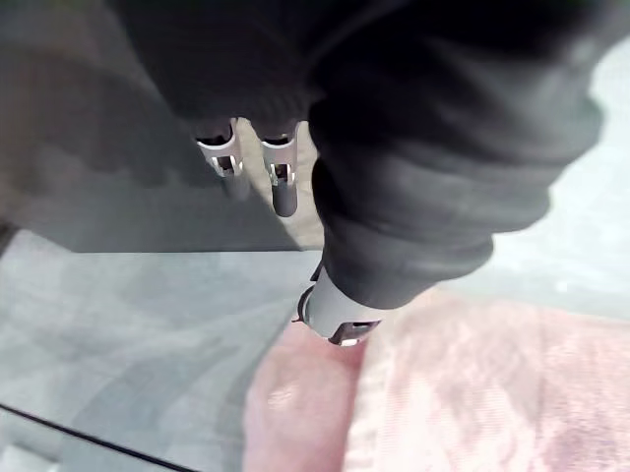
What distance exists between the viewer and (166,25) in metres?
0.062

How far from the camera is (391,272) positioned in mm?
72

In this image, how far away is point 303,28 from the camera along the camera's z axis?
5.2 centimetres

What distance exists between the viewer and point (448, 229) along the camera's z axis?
6.2cm

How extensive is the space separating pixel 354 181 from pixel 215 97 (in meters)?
0.049

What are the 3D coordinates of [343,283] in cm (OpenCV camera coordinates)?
(0.6, 1.0, 8.4)

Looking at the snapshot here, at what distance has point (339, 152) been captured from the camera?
0.201 feet

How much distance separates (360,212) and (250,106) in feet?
0.149

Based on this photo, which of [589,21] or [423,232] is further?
[423,232]

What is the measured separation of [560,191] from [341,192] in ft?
0.901

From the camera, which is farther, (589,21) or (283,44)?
(283,44)

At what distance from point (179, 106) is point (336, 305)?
73 millimetres

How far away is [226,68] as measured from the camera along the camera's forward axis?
0.232 ft

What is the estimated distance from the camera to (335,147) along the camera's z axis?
0.061 metres

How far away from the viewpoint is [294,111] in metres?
0.080

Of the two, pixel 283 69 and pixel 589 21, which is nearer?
pixel 589 21

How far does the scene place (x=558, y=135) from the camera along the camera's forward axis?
51mm

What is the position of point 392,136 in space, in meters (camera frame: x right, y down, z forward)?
(0.013, -0.020, 0.053)

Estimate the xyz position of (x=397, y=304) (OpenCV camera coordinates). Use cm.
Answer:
(2.1, 1.6, 8.4)

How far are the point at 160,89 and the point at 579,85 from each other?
0.093m

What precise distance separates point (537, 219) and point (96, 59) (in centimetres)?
20.0
